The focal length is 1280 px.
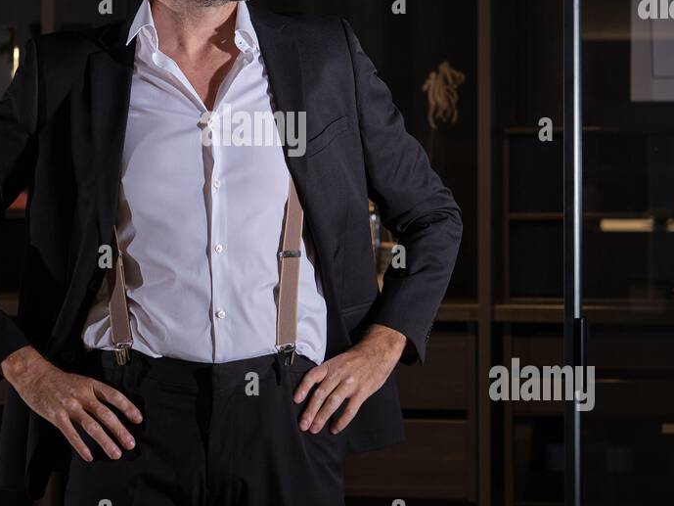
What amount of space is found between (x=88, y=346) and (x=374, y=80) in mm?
691

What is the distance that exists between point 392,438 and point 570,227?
808 mm

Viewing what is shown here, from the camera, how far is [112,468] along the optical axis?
209 centimetres

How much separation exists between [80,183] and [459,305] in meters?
1.53

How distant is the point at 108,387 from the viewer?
208 centimetres

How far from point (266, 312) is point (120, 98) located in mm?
447

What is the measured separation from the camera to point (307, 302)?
2.18 m

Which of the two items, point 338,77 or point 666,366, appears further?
point 666,366

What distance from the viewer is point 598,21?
346 cm

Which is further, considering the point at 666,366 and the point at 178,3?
the point at 666,366

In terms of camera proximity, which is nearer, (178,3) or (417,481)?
(178,3)

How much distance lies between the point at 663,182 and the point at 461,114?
60 cm

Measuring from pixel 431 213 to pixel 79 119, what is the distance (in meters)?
0.64

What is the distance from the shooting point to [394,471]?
139 inches

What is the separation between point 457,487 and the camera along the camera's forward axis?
3.51 meters

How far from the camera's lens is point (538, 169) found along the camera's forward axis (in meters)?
3.80

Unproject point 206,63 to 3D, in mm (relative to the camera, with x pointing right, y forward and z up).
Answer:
(-232, 2259, 339)

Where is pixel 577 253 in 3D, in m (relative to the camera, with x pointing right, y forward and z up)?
(0.53, 2.86, 0.00)

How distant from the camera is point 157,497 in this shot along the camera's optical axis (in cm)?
208

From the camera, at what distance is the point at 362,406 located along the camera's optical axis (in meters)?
2.27

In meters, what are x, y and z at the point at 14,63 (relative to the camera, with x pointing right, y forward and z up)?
(-0.96, 3.72, 0.56)
